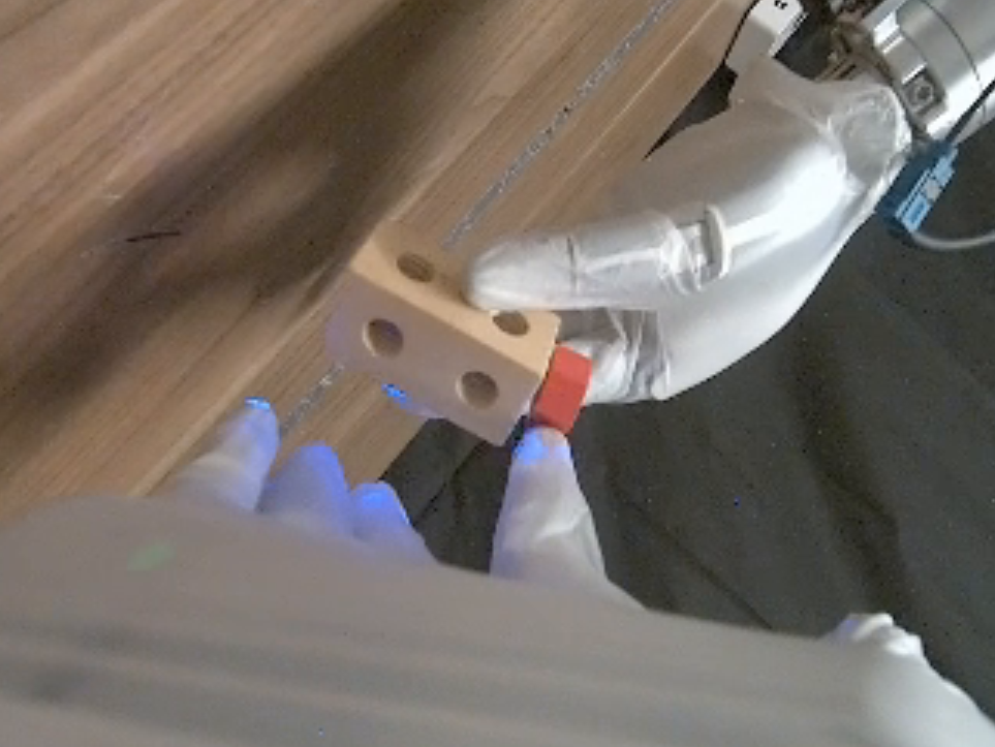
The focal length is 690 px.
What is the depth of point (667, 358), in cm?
25.5
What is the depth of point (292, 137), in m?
0.266
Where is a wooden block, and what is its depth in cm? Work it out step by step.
Position in the image: (463, 358)
Endpoints: (339, 293), (536, 384)
Apparent span = sqrt((536 - 339)^2 + (384 - 293)^2) = 217 px
True span: about 6.5 cm
Depth = focal length * true span / apparent span = 690 * 6.5 / 217 = 20.7 cm
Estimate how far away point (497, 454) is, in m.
0.711
